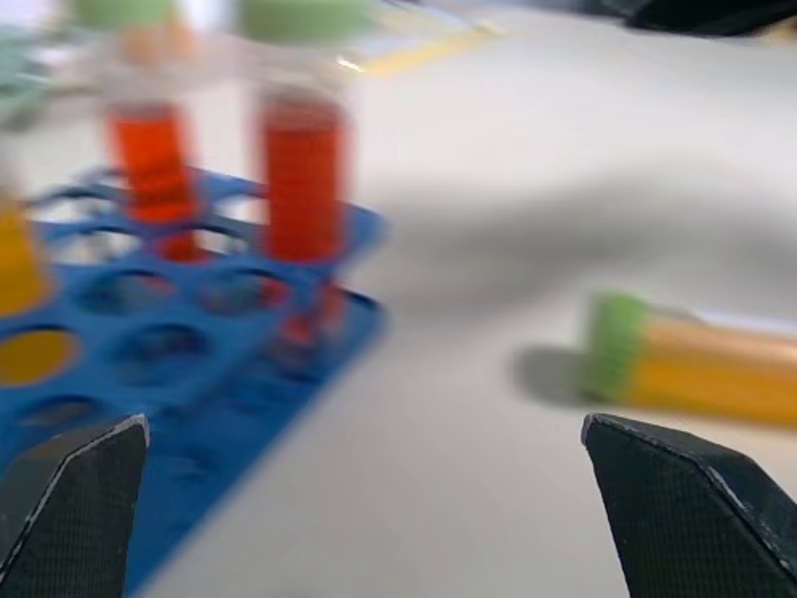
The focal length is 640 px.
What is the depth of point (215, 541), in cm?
17.2
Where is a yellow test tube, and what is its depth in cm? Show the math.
Position in the image: (701, 363)
Edge pixels: (699, 412), (713, 312)
Size in pixels = √((713 - 699)² + (412 - 312)²) = 101 px
Real size ≈ 3.2 cm
Depth = focal length · real size / size in pixels = 640 · 3.2 / 101 = 20.3 cm
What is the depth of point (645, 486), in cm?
8.4
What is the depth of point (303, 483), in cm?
18.7
